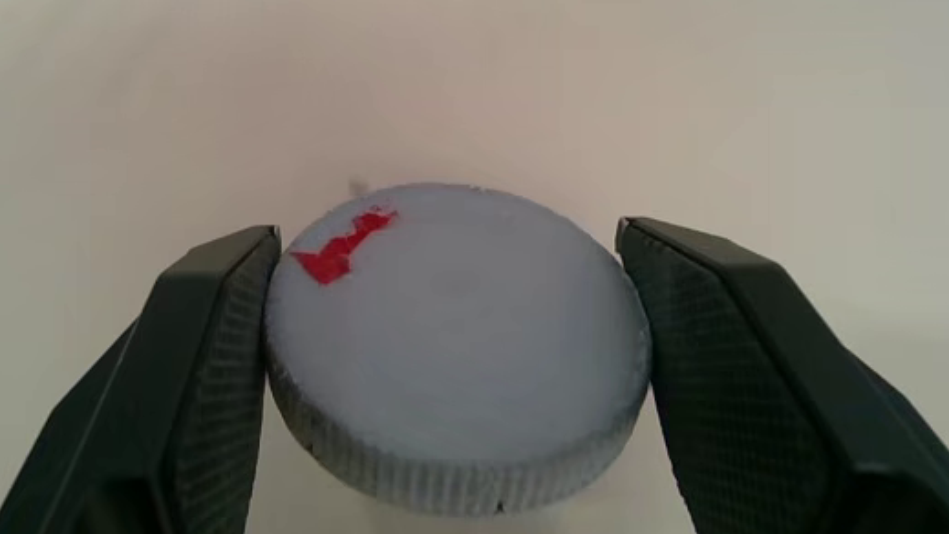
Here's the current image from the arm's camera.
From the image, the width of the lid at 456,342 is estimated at 4.4 cm.
